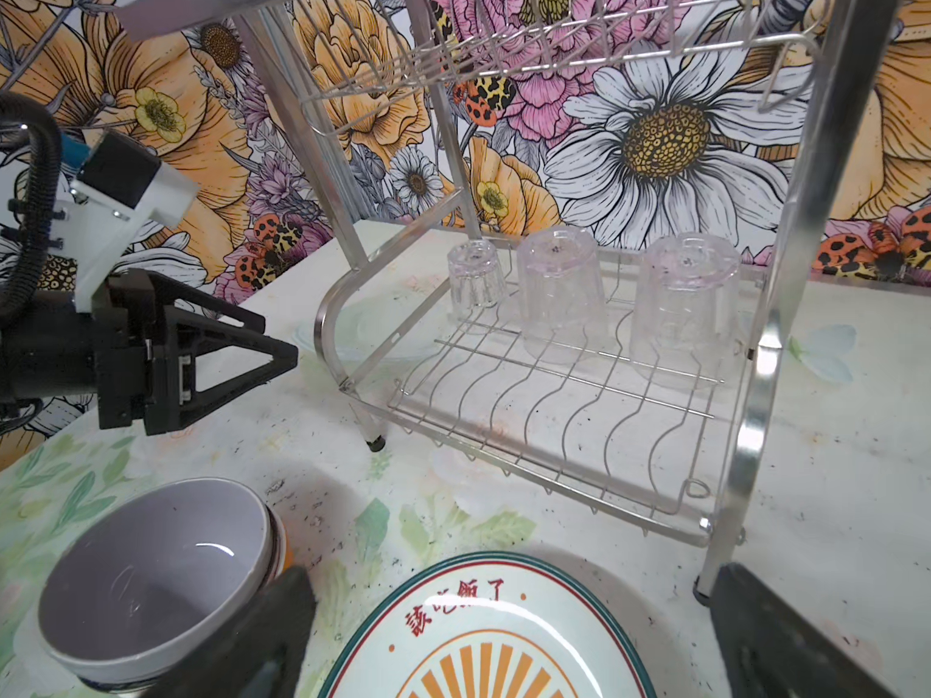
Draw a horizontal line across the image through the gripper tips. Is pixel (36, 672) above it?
No.

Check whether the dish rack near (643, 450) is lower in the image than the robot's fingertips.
No.

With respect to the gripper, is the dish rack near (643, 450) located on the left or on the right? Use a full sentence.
Relative to my fingers, the dish rack near (643, 450) is on my right.

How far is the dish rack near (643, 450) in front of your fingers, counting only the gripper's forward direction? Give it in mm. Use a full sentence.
Looking down the gripper's axis, the fingertips are behind the dish rack near (643, 450) by 220 millimeters.

